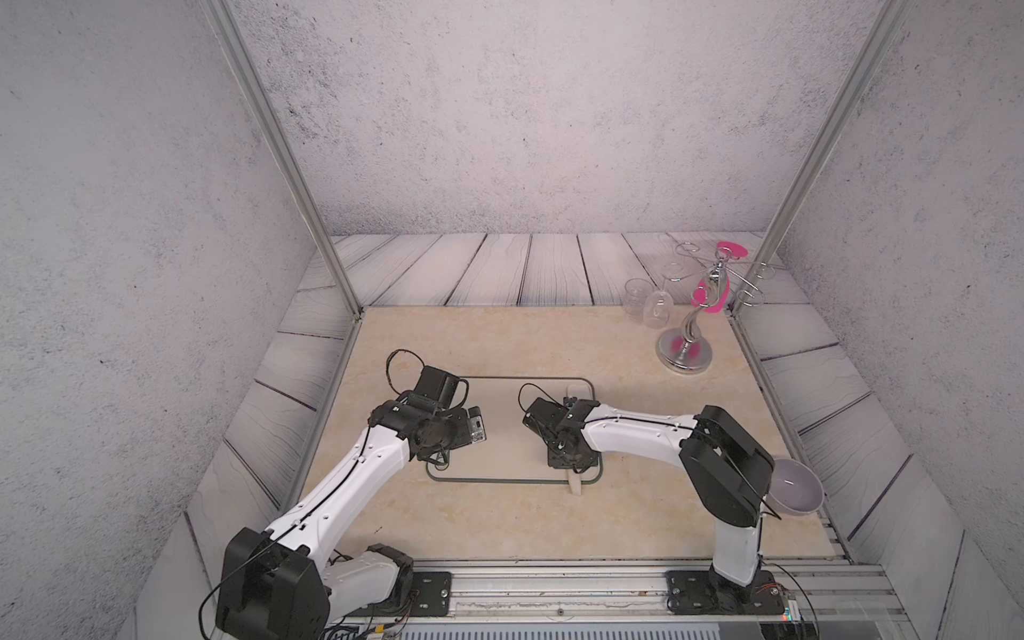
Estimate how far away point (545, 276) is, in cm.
118.5
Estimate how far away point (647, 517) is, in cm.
84.0
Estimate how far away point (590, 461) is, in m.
0.809
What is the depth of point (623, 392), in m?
1.043
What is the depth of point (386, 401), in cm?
59.6
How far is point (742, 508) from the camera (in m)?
0.477
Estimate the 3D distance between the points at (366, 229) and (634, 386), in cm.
82.2
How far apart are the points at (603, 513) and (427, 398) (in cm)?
46.8
